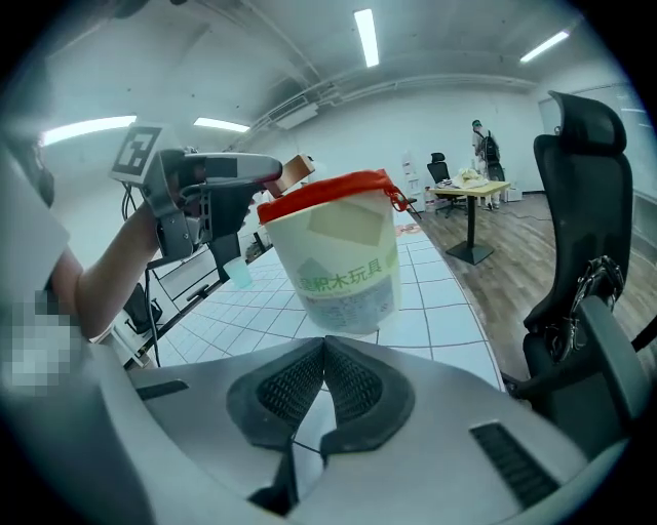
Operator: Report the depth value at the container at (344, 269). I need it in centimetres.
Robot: 16.1 centimetres
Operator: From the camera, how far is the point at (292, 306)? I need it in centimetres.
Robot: 33.3 centimetres
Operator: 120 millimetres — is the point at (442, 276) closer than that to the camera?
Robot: no
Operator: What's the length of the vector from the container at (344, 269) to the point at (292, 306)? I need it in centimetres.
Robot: 21.7 centimetres
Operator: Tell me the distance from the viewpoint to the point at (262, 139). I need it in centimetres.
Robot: 363.2 centimetres
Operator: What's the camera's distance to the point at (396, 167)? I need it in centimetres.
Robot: 301.2 centimetres
